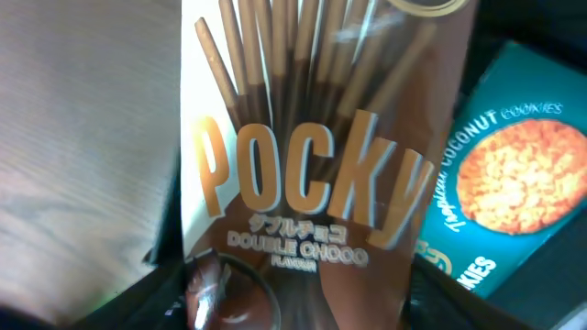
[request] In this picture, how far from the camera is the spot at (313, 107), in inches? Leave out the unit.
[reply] 3.1
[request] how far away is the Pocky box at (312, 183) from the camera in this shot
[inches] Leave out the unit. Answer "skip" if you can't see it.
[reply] 3.2
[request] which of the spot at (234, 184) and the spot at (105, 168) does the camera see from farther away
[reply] spot at (105, 168)
